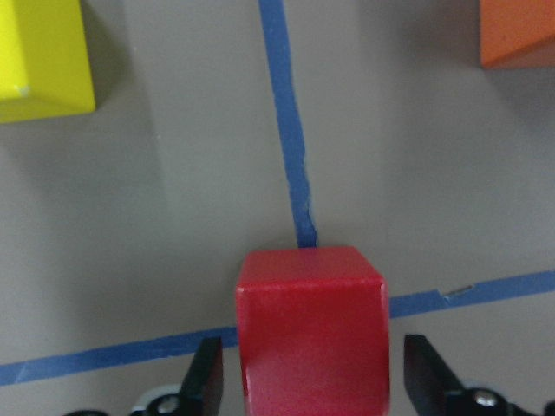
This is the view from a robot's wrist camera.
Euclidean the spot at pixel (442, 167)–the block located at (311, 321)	89 mm.
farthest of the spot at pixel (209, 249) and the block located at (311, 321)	The spot at pixel (209, 249).
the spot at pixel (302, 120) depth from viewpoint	167 mm.
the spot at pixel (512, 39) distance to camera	143 mm.
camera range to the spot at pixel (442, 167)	172 mm.
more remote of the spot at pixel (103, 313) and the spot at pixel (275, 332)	The spot at pixel (103, 313).
